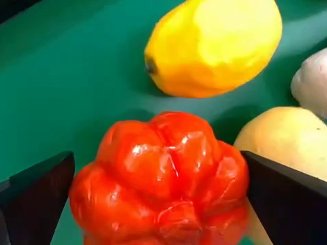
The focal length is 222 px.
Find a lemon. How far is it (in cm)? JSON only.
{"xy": [215, 43], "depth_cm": 7.9}
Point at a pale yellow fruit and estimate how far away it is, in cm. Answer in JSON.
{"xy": [290, 146], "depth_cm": 9.3}
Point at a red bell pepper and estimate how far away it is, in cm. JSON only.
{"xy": [158, 173], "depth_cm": 6.7}
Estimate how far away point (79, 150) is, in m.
0.119
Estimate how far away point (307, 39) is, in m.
0.134
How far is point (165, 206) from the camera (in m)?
0.070
